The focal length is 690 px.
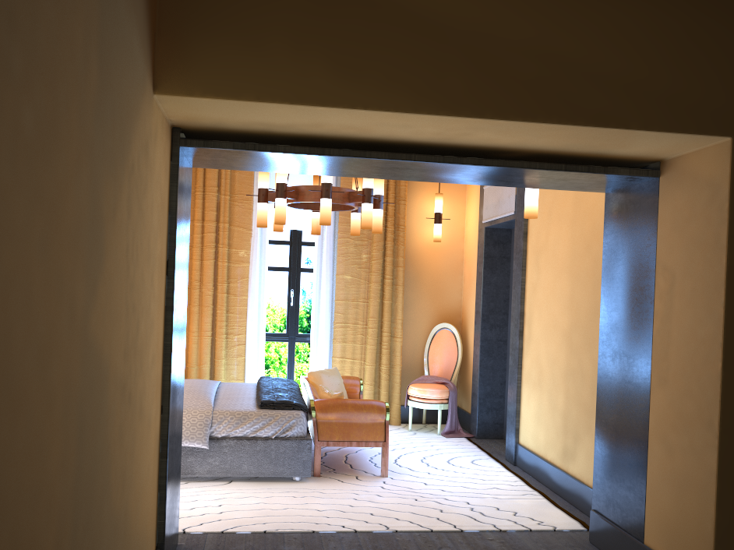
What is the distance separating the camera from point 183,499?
180 inches

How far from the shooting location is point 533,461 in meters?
5.59

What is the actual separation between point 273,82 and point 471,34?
0.86 metres

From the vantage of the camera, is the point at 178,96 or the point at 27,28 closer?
the point at 27,28

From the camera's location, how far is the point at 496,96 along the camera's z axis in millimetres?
2941

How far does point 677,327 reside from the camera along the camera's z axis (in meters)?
3.42

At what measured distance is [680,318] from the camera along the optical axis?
3395 mm

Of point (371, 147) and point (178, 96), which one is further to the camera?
point (371, 147)

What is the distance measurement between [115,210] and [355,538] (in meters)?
2.68

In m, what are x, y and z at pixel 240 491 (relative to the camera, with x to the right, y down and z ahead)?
(-0.89, 1.53, 4.81)

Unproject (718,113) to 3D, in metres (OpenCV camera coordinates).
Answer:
(1.54, -0.71, 3.09)

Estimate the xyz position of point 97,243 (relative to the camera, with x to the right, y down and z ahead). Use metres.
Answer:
(-0.75, -0.09, 1.90)

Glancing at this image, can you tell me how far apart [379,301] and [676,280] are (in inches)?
169

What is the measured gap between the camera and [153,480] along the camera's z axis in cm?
307

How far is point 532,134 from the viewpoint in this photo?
10.4ft

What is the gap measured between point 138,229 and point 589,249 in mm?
3351

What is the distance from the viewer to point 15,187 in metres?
1.27

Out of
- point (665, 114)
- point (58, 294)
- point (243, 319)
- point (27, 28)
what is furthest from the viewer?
point (243, 319)

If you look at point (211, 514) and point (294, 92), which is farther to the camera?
point (211, 514)

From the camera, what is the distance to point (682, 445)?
10.9 ft

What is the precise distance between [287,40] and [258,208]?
2.91 metres

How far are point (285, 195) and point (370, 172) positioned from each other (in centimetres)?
167

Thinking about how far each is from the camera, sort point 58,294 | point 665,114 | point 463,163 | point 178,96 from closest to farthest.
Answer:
point 58,294 < point 178,96 < point 665,114 < point 463,163
